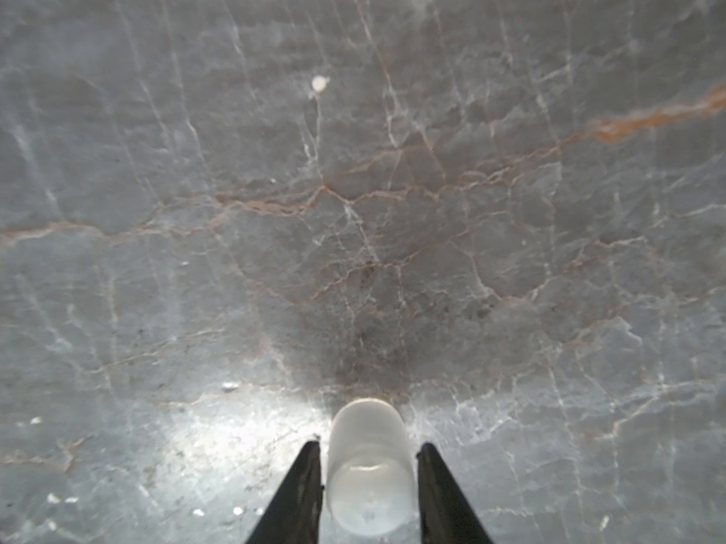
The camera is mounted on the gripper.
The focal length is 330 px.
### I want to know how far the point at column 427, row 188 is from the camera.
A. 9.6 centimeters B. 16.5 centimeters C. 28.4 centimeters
A. 9.6 centimeters

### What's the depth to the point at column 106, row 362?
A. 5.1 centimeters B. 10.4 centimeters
B. 10.4 centimeters

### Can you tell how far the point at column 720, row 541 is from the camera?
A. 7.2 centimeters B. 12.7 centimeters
B. 12.7 centimeters

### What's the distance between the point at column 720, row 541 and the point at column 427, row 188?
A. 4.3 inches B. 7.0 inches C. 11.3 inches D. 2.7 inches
B. 7.0 inches

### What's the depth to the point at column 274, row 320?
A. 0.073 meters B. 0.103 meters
B. 0.103 meters

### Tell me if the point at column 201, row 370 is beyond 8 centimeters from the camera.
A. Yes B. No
A. Yes

